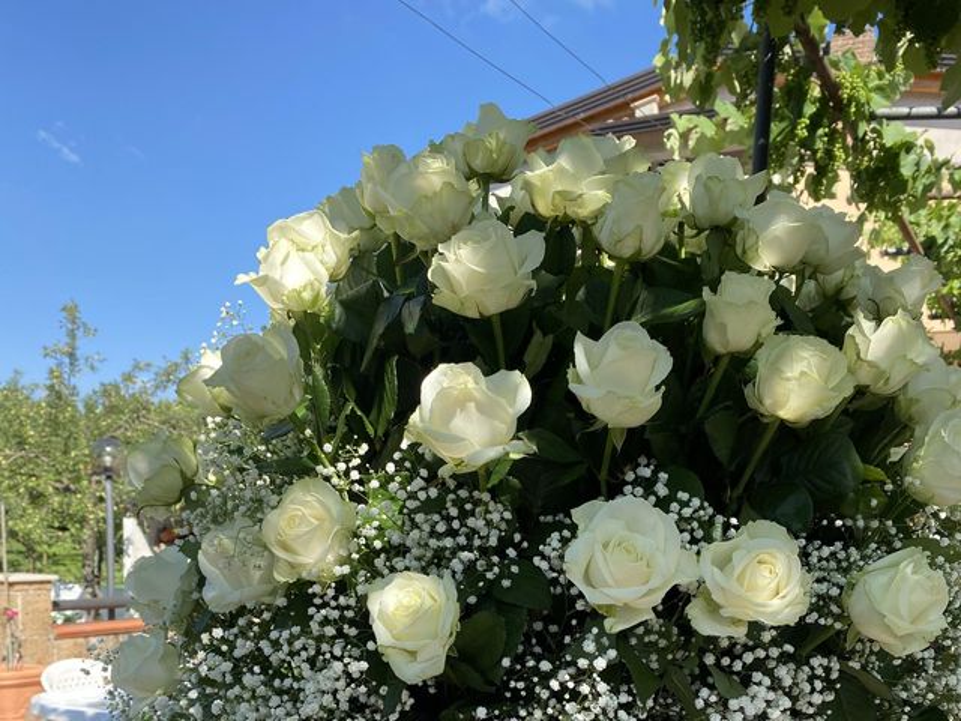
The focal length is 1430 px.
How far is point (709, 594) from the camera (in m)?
0.861
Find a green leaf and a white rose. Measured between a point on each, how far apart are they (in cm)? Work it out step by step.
Green leaf: at (823, 466), depth ≈ 90.0 cm
White rose: at (626, 559), depth ≈ 84.2 cm
Offset in the image plane ≈ 13.9 cm
Depth offset = 90.0 - 84.2 = 5.8 cm
Distance = √(offset in the image plane² + depth offset²) = √(13.9² + 5.8²) = 15.1 cm
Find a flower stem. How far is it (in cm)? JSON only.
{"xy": [756, 457], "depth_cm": 90.3}
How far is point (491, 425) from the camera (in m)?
0.864
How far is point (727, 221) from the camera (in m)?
0.956
